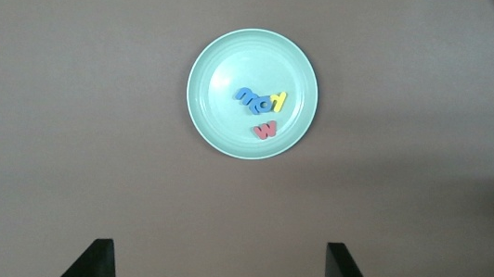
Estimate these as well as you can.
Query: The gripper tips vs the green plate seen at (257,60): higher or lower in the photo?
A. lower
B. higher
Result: A.
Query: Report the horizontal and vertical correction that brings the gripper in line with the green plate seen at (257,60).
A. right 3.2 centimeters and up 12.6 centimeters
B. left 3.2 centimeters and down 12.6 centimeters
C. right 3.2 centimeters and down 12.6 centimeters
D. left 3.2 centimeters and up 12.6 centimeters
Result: A.
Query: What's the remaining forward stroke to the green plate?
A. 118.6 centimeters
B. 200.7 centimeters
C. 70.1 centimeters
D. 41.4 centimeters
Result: D.
